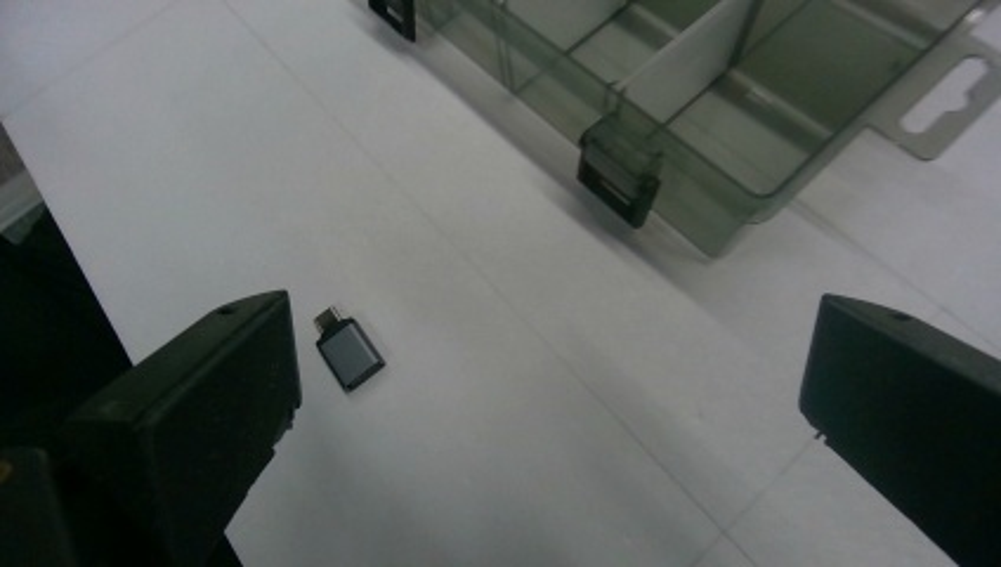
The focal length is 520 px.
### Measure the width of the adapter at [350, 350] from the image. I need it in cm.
About 1.5 cm

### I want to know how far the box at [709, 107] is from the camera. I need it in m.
About 0.180 m

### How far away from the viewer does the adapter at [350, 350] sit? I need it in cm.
About 15.9 cm

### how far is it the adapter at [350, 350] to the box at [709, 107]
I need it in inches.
About 5.8 in

